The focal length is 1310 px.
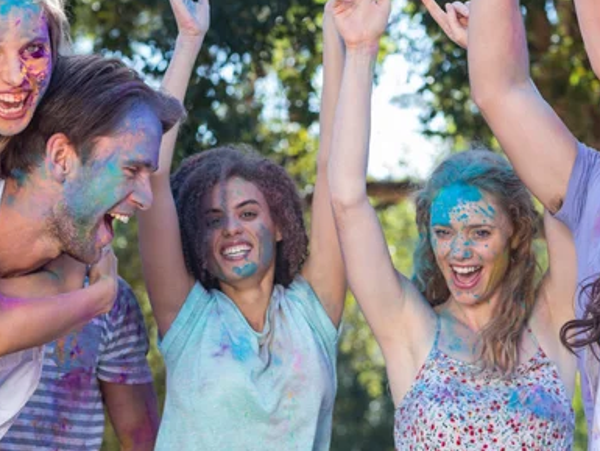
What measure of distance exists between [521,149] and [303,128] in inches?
151

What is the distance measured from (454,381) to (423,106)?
319cm

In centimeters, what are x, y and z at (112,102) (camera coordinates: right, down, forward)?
(-51, -34, 360)

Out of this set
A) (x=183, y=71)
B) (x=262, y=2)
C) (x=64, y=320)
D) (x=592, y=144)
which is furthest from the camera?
(x=592, y=144)

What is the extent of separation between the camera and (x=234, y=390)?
3.88m

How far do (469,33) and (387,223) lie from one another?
23.7ft

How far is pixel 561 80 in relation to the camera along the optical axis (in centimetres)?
730

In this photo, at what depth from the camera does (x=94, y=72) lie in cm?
362

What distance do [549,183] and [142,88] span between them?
3.80 feet

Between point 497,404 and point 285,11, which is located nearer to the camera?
point 497,404

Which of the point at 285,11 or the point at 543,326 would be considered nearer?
the point at 543,326

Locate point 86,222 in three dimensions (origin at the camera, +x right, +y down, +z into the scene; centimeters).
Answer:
(-57, -1, 351)

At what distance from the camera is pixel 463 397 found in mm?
3689

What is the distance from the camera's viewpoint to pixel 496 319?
12.6ft

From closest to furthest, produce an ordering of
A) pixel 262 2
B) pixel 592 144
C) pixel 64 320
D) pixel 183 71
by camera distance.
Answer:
1. pixel 64 320
2. pixel 183 71
3. pixel 262 2
4. pixel 592 144

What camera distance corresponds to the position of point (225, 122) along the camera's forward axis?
608cm

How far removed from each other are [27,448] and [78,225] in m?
0.91

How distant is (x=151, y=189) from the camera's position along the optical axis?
13.0 ft

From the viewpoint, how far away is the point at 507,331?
379 centimetres

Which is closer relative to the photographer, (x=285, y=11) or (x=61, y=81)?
(x=61, y=81)

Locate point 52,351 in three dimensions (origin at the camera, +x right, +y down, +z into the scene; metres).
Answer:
(-0.78, 0.40, 4.10)

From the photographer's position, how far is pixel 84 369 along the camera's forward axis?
415 centimetres

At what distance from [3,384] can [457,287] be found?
4.40 feet
